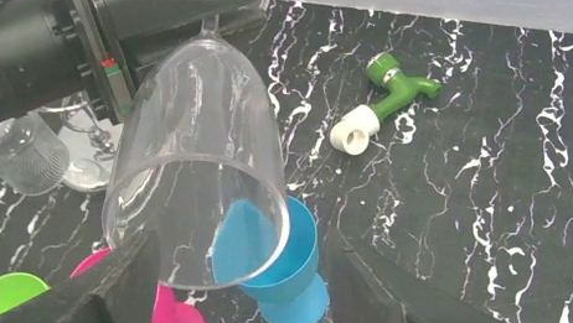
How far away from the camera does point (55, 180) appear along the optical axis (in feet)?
1.73

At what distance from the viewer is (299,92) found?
0.70 meters

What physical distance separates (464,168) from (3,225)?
1.869 feet

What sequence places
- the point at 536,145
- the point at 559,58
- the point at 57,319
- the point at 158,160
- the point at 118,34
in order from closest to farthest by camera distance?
the point at 57,319 → the point at 158,160 → the point at 118,34 → the point at 536,145 → the point at 559,58

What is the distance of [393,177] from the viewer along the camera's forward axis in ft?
2.05

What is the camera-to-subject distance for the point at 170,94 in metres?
0.18

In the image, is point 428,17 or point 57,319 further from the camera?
point 428,17

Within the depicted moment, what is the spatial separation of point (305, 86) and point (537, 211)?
309 millimetres

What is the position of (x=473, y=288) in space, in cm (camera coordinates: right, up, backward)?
(18.7, -12.9, -55.2)

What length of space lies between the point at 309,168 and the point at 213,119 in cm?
48.0

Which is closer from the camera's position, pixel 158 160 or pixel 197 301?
pixel 158 160

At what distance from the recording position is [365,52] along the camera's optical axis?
720 millimetres

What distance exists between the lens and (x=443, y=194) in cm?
60.7

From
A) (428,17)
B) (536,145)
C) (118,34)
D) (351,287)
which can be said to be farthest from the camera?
(428,17)

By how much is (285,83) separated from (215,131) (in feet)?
1.83

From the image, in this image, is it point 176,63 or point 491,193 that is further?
point 491,193

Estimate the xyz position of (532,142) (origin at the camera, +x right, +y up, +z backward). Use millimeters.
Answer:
(275, 21, -623)

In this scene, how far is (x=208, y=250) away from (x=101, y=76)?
0.427 feet

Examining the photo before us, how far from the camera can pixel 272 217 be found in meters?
0.17

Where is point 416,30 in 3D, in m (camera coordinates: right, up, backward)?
(0.170, 0.173, -0.727)

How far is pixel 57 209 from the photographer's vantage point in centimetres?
66.5

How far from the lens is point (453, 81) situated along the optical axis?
67.9 centimetres

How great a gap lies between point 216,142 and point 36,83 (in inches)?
5.78
